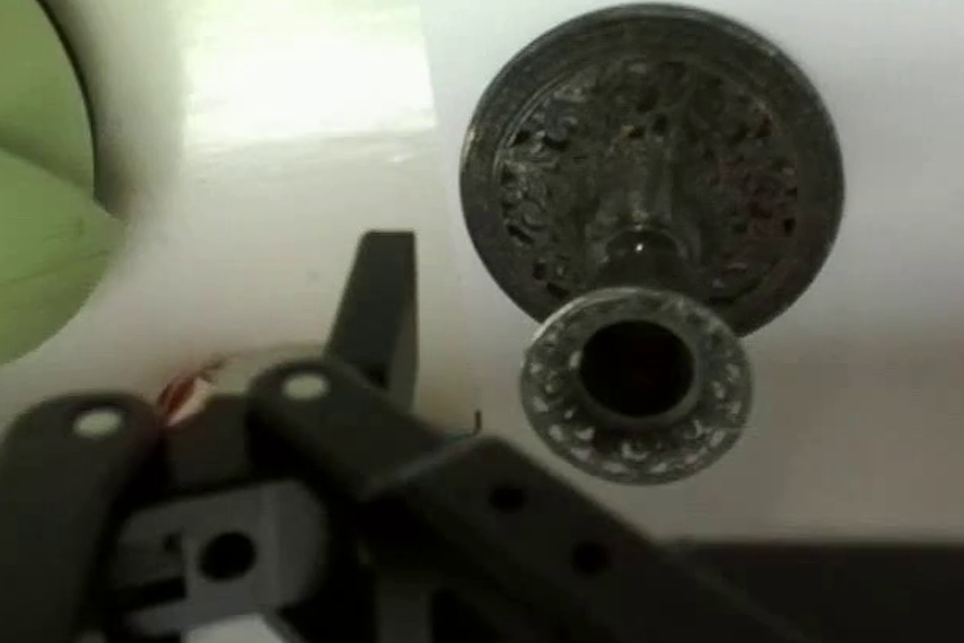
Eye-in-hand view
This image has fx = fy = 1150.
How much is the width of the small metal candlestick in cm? 9.2
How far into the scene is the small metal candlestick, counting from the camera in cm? 26.9
